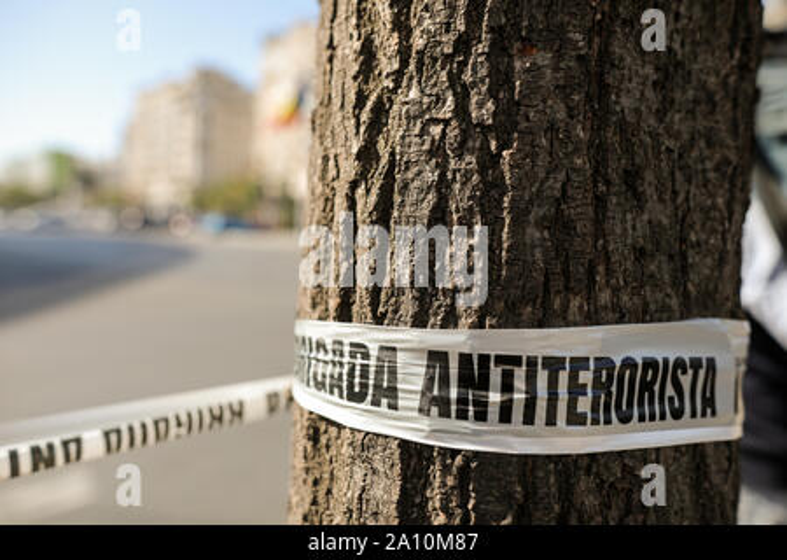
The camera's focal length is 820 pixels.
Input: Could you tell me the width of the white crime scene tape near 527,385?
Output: 3.3 inches.
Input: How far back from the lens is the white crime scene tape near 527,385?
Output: 21.8 inches.
